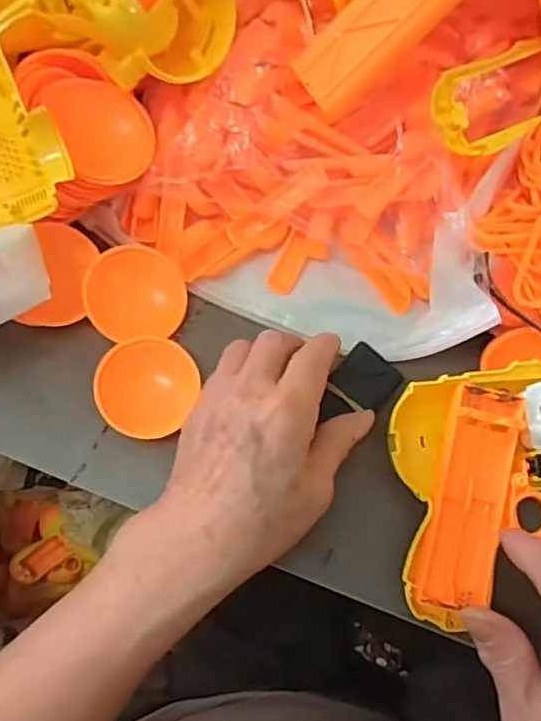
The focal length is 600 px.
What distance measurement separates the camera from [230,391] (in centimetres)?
26.4

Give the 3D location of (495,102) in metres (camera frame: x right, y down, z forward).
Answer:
(0.118, -0.134, 0.334)

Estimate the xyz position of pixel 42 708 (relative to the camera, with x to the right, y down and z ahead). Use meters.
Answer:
(-0.095, 0.145, 0.235)

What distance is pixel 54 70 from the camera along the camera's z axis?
1.047ft

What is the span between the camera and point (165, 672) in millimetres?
387

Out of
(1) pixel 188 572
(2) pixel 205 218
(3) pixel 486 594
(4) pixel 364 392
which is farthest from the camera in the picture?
(2) pixel 205 218

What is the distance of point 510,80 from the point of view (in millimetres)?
344

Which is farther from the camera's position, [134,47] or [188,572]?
[134,47]

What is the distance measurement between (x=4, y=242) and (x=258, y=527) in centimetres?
18.4

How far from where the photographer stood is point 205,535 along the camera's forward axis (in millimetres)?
239

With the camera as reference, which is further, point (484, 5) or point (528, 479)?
point (484, 5)

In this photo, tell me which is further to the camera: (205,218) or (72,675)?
(205,218)

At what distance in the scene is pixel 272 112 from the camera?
1.093 ft

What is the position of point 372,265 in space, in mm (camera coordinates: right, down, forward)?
(58, -53, 354)

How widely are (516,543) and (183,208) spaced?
24.7 centimetres

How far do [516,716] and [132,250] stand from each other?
0.290 meters

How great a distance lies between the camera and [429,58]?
0.329 m

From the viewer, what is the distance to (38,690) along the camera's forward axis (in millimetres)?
237

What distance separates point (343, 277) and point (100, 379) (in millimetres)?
152

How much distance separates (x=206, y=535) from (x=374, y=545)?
114 millimetres

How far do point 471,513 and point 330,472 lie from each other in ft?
0.266

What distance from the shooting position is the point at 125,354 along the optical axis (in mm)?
320

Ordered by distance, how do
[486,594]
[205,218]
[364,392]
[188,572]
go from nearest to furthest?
[188,572], [486,594], [364,392], [205,218]
